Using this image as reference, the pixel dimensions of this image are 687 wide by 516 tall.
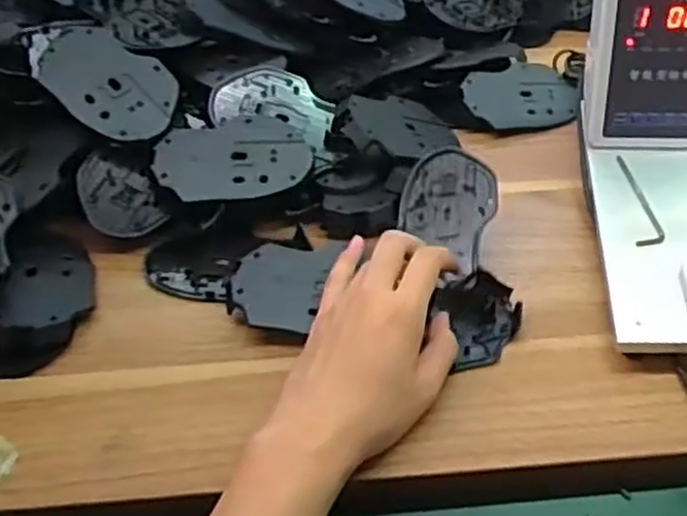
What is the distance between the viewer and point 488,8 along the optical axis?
777 mm

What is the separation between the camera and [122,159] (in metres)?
0.628

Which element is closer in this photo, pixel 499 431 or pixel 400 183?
pixel 499 431

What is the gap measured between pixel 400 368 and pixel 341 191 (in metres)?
0.203

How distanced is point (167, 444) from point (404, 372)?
149 millimetres

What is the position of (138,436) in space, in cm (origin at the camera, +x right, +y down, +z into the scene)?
(-11.8, 10.6, 50.2)

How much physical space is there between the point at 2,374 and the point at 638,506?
1.288 feet

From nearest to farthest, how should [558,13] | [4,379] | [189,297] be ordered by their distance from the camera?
[4,379] → [189,297] → [558,13]

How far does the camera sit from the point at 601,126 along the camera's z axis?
1.953ft

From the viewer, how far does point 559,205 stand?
2.033 ft

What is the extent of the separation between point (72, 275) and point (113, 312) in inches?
2.13

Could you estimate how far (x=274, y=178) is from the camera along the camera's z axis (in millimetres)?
604

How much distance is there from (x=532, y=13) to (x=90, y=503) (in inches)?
24.25

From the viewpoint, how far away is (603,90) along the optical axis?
576 millimetres

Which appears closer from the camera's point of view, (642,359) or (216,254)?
(642,359)

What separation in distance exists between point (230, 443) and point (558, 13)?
1.903ft

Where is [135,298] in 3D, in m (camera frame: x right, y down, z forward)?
(-0.141, 0.028, 0.583)

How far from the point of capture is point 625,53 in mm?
551

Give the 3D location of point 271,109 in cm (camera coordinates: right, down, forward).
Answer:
(-5.4, -11.9, 63.8)

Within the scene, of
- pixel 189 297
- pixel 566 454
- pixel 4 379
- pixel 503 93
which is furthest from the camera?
pixel 503 93

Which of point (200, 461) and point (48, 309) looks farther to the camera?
point (48, 309)

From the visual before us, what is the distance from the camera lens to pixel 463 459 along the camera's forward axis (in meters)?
0.450

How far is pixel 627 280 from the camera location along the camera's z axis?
50.0 cm
